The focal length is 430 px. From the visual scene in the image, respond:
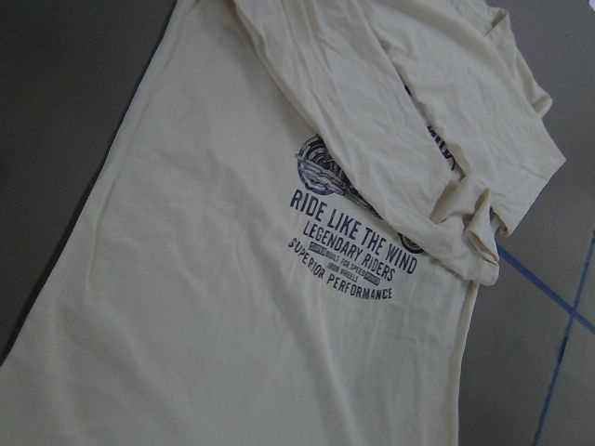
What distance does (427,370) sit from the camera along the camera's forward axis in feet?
1.481

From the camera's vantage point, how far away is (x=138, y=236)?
29.2 centimetres

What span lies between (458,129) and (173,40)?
0.994ft

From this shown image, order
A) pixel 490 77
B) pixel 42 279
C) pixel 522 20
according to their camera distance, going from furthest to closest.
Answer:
pixel 522 20 > pixel 490 77 > pixel 42 279

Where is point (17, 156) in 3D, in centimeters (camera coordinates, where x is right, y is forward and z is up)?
(-16.5, 25.3, 4.1)

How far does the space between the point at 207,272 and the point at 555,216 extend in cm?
49.1

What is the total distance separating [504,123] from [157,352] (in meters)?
0.442

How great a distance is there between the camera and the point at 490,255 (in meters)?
0.481

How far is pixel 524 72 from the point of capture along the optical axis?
1.711 ft

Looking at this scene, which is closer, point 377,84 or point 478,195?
point 377,84

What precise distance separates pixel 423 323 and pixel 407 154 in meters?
0.173

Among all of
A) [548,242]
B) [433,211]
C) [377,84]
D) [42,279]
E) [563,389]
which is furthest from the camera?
[563,389]

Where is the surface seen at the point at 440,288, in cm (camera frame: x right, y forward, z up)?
(15.0, 45.5, -6.6)

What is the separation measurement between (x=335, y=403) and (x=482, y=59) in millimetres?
396

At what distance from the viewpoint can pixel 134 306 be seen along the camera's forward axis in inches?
11.45

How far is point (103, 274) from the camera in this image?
0.919ft

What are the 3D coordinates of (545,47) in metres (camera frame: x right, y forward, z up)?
(0.317, 0.551, 0.228)

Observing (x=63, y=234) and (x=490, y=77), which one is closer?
(x=63, y=234)

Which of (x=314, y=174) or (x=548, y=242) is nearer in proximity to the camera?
(x=314, y=174)

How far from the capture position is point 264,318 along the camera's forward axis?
0.345m

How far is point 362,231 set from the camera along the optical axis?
394 mm

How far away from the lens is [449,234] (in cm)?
43.2

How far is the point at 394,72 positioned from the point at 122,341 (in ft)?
1.074
